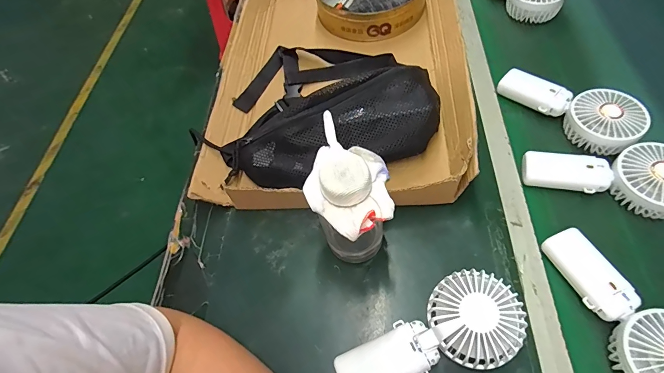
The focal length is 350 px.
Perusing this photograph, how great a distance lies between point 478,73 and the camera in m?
0.52

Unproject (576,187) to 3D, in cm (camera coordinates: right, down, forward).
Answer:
(29.4, 0.1, 40.5)

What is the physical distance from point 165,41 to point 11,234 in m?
1.05

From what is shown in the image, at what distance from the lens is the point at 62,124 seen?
1.52m

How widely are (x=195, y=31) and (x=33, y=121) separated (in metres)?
0.81

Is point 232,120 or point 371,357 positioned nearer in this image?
point 371,357

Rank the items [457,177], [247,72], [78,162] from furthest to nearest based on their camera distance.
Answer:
[78,162] → [247,72] → [457,177]

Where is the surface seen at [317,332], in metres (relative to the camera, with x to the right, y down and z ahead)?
(-0.015, 0.154, 0.367)

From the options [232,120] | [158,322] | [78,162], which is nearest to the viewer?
[158,322]

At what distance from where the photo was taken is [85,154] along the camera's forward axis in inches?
55.10

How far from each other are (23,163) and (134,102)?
0.46 m

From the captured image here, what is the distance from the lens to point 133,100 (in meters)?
1.52

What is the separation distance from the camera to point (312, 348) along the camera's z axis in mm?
359

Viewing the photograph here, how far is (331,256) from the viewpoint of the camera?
0.40 m

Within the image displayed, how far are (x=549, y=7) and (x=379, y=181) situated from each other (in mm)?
495

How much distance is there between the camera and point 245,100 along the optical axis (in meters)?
0.54

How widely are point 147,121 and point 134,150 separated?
14.6cm

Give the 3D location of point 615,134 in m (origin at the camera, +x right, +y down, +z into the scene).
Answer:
(0.350, -0.064, 0.415)

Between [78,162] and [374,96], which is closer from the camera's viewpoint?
[374,96]

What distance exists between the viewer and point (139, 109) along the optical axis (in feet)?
4.94

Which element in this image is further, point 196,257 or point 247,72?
point 247,72

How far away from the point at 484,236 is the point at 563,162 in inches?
5.44

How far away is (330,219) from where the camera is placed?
29.6cm
